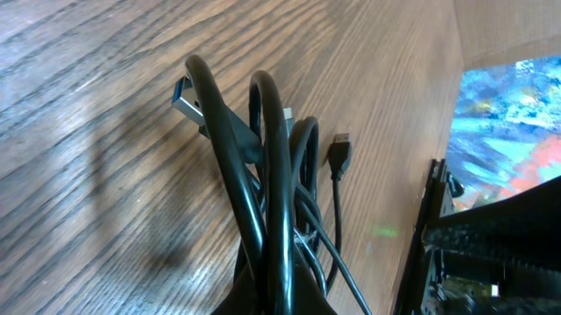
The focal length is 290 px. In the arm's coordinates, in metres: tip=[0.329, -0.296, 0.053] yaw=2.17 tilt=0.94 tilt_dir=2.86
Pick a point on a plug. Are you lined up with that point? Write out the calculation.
Plug: at (339, 151)
Spot straight below the gripper: (181, 232)
Gap right in the picture ≈ 0.134 m
Gap up in the picture ≈ 0.051 m
Picture right, in the arm's axes = (cos(yaw), sin(yaw)) = (cos(2.17), sin(2.17)) = (-0.564, 0.826)
Picture up, in the arm's axes = (-sin(yaw), cos(yaw)) = (-0.826, -0.564)
Move = gap right × picture right + gap up × picture up = 0.134 × (-0.564, 0.826) + 0.051 × (-0.826, -0.564) = (-0.118, 0.082) m
Goal = tip + move = (0.329, -0.296) + (-0.118, 0.082) = (0.211, -0.214) m
Distance to move = √((-0.118)² + 0.082²) = 0.144 m
Lined up (within 0.02 m)? 0.144 ≥ 0.02, so no
